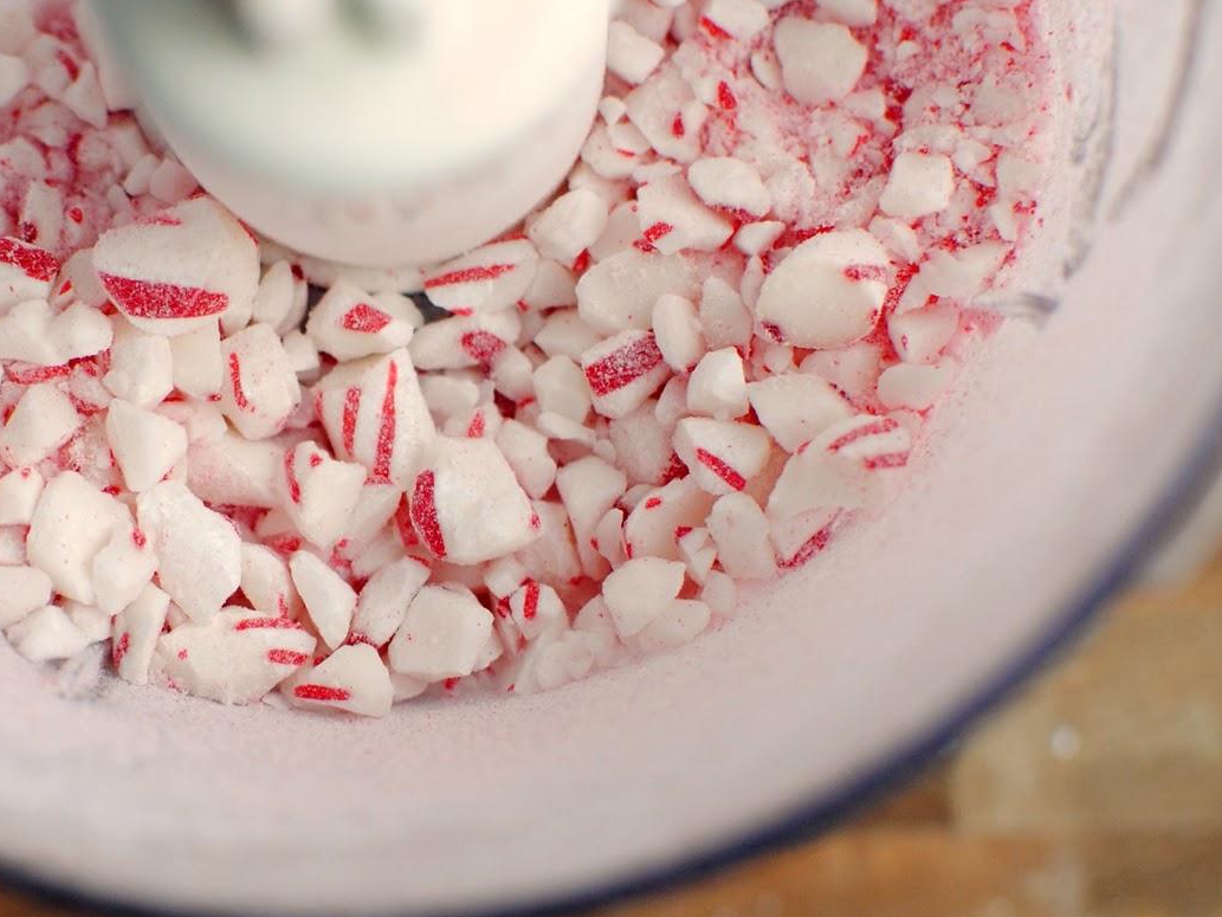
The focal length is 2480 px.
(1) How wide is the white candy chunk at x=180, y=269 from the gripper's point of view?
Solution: 1.0 cm.
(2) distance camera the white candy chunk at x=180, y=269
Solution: 18.9 cm.
